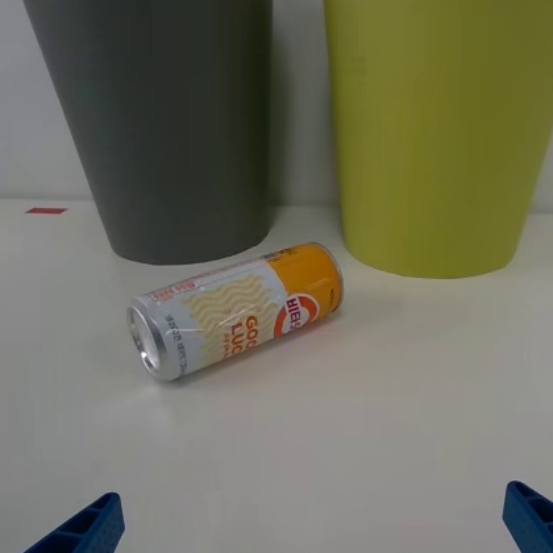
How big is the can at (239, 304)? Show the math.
Actual span ≈ 13.8 cm
Edge pixels: (137, 345), (338, 266)
Apparent span = √((338 − 137)² + (345 − 266)²) = 216 px
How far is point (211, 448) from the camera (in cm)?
26.6
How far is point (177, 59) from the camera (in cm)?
36.4
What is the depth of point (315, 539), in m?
0.22
